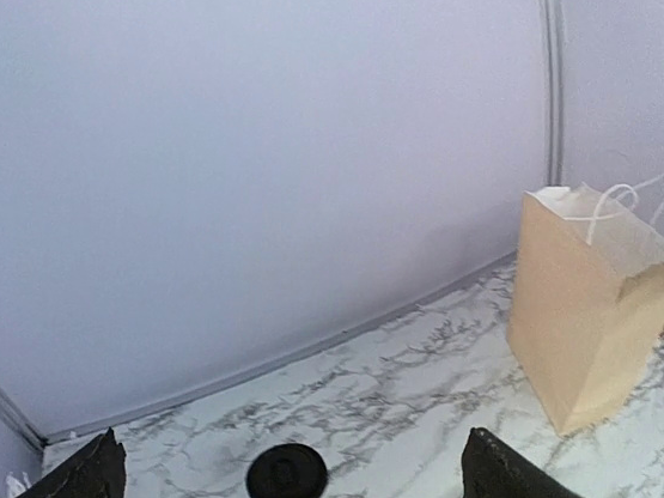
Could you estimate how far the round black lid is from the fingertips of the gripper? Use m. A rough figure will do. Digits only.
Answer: 0.34
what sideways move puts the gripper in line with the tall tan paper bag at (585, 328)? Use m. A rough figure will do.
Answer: right by 0.33
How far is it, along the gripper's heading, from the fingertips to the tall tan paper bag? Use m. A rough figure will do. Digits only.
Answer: 0.23
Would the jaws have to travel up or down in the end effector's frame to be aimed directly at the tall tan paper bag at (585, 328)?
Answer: down
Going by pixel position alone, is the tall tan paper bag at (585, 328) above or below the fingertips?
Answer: above
